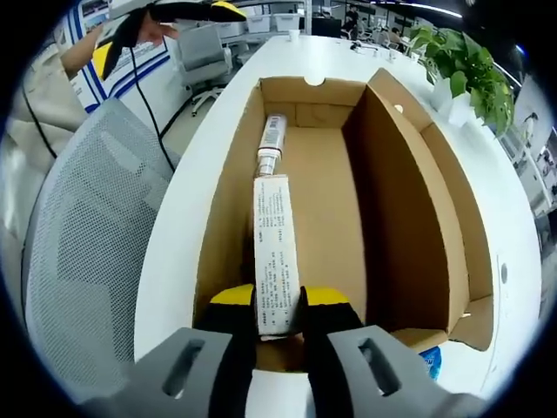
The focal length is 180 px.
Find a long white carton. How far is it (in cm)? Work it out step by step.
Location: (277, 283)
Edges: (255, 255), (296, 254)
Span in the image = sqrt((296 - 255)^2 + (255 - 254)^2) = 41 px
True span ≈ 2.6 cm
Depth = focal length * true span / span in the image = 180 * 2.6 / 41 = 11.4 cm
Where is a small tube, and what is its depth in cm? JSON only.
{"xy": [270, 151], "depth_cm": 20.9}
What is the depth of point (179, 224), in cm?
20.2
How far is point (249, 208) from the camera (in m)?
0.182
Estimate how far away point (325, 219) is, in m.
0.192
